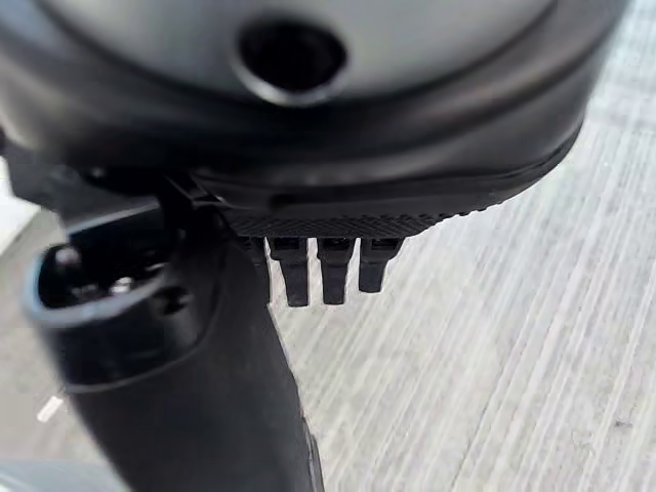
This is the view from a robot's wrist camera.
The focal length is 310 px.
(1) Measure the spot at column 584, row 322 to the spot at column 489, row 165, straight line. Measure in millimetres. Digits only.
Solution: 537
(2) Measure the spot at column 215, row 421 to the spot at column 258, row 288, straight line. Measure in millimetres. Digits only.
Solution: 28
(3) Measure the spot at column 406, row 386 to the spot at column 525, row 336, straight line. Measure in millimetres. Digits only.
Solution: 201
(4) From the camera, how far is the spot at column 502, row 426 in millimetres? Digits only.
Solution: 488
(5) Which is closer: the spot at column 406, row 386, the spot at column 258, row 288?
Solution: spot at column 258, row 288
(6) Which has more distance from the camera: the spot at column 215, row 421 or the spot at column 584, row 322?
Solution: spot at column 584, row 322
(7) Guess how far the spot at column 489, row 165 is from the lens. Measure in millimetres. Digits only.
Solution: 65
